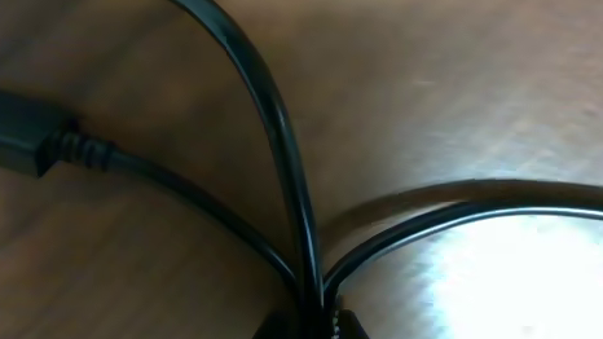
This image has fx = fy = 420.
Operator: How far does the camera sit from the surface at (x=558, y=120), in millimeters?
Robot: 84 millimeters
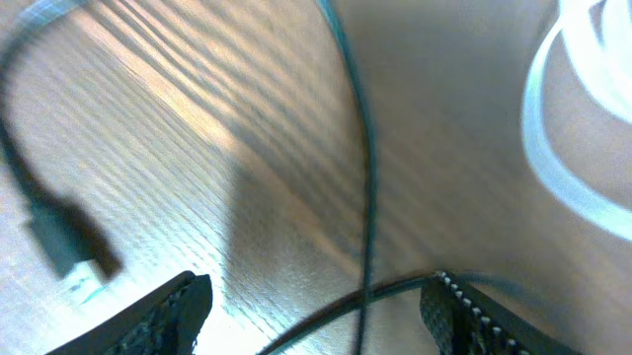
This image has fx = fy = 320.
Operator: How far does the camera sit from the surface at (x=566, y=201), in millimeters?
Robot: 148 millimeters
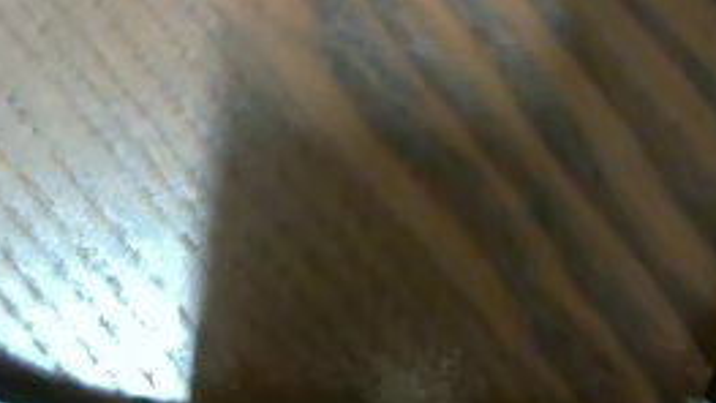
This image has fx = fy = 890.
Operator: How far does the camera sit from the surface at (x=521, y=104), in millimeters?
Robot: 106 millimeters
